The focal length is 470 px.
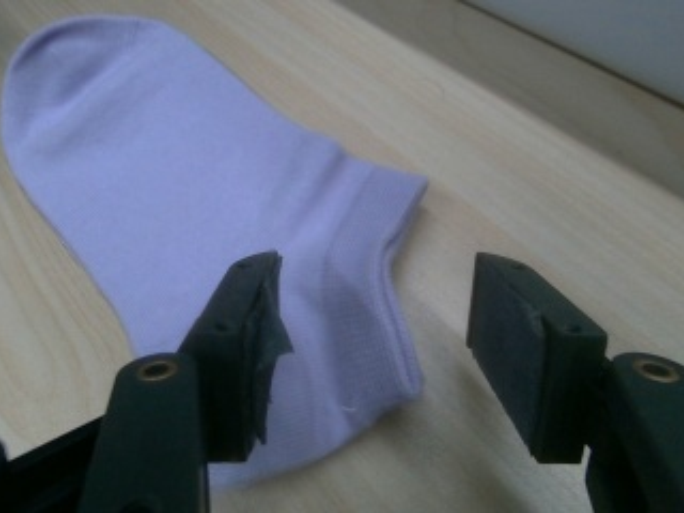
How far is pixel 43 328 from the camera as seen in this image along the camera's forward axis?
14.1 cm

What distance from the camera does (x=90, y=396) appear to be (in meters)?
0.129

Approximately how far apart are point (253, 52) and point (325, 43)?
1.18 inches

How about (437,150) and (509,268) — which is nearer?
(509,268)

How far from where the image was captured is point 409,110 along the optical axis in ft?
0.537

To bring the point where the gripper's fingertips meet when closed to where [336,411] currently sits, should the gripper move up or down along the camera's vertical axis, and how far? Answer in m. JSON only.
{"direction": "down", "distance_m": 0.029}

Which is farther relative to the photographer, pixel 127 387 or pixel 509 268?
pixel 509 268

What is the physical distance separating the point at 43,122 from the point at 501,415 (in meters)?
0.188

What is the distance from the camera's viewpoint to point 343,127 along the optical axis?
0.537ft

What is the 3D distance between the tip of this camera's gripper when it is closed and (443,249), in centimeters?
3.5

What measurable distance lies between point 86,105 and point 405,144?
4.80 inches

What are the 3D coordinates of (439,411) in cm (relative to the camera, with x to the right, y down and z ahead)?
(2.4, 3.9, 11.6)

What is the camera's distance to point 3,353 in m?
0.139

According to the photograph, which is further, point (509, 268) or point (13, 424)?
point (13, 424)

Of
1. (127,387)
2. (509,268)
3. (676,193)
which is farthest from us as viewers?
(676,193)

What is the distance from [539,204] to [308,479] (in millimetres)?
101

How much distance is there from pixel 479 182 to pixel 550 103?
0.133 feet

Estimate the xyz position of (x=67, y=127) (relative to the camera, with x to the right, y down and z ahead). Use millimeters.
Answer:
(-104, -49, 172)

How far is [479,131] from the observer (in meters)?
0.155

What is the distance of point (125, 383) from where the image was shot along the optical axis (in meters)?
0.062

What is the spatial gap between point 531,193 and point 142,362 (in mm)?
120

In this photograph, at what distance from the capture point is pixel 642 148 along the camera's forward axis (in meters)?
0.144

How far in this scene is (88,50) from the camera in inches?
7.08

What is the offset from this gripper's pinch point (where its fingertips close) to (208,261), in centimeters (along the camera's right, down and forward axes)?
(-4.5, -0.5, 1.9)

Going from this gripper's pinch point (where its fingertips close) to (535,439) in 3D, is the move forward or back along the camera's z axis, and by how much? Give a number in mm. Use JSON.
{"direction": "back", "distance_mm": 41}

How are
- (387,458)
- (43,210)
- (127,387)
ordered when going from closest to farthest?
(127,387) → (387,458) → (43,210)

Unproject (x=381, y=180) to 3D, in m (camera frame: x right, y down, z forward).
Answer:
(0.011, -0.022, 0.135)
